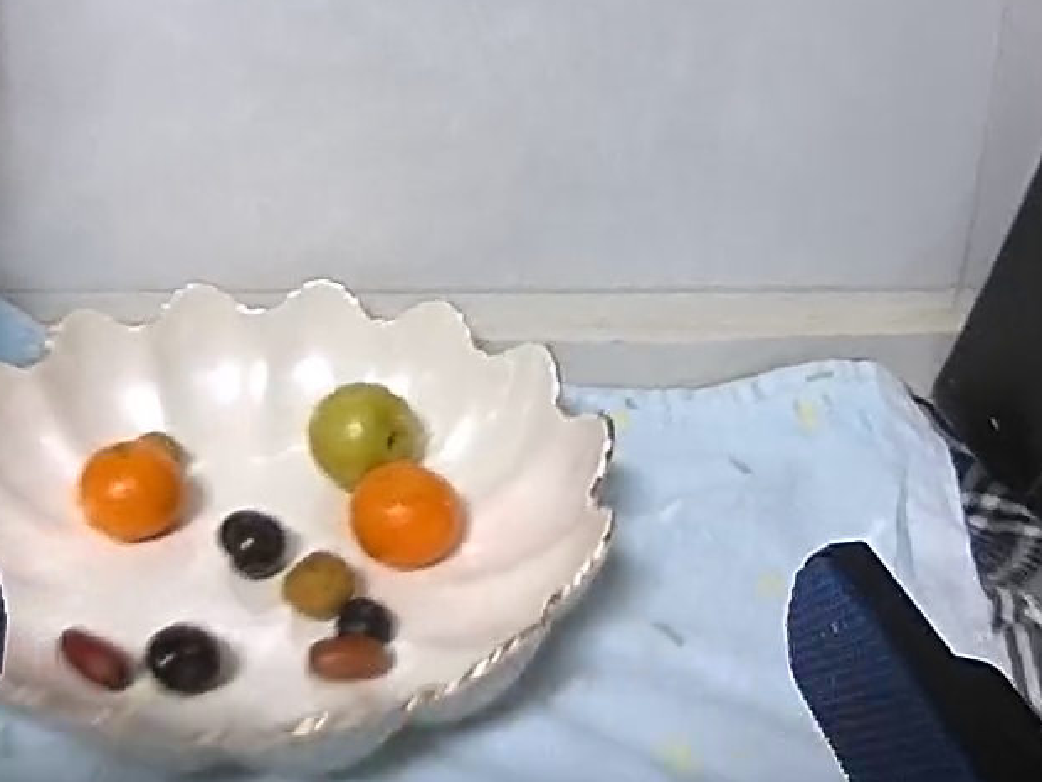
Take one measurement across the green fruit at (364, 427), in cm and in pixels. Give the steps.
Real span ≈ 4.9 cm
Edges: (311, 452), (411, 407)
Apparent span = √((411 - 311)² + (452 - 407)²) = 110 px
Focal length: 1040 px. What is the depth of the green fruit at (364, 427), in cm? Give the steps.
Distance from the camera = focal length × real span / apparent span = 1040 × 4.9 / 110 = 46.3 cm
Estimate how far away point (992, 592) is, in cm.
37.9
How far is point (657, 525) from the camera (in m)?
0.434
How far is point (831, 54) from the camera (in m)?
0.477
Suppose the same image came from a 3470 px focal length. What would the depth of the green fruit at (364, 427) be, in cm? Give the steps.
Distance from the camera = focal length × real span / apparent span = 3470 × 4.9 / 110 = 154.6 cm
